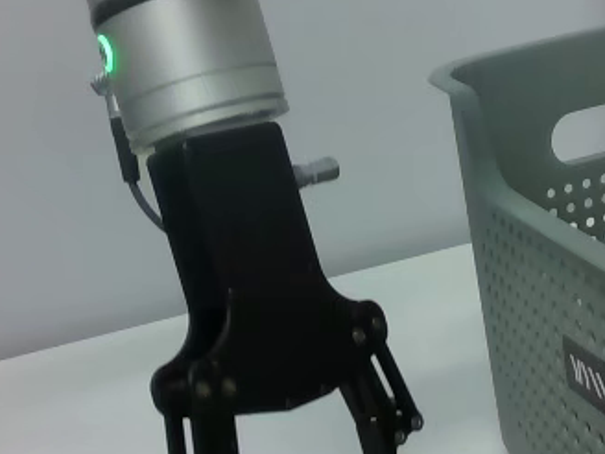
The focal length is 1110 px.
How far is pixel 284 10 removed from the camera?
2.651ft

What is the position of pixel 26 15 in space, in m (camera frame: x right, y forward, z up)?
(-0.188, 0.774, 0.144)

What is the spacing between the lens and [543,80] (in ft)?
1.780

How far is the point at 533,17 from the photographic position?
0.848m

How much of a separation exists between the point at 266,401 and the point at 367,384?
2.01 inches

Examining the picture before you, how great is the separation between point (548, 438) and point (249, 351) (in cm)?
15.9

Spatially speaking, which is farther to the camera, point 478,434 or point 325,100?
point 325,100

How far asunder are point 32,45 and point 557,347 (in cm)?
48.0

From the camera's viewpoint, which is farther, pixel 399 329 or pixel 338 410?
pixel 399 329

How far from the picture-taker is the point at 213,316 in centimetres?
39.1

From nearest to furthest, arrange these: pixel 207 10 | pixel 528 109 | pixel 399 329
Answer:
1. pixel 207 10
2. pixel 528 109
3. pixel 399 329

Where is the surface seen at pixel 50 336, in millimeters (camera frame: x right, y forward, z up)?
(-188, 842, -82)

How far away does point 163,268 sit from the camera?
33.30 inches

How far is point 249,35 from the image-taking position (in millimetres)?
390

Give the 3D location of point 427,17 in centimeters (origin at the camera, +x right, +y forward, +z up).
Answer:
(9.2, 83.1, 15.5)

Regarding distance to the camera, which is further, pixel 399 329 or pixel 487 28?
pixel 487 28

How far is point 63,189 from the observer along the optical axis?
0.814m

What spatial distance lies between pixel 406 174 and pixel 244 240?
491mm

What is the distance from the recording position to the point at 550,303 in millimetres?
430

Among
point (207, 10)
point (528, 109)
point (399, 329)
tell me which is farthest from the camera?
point (399, 329)

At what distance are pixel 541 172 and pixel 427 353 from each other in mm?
178

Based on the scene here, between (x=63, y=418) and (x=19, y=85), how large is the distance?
0.779 ft

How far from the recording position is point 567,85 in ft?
1.797
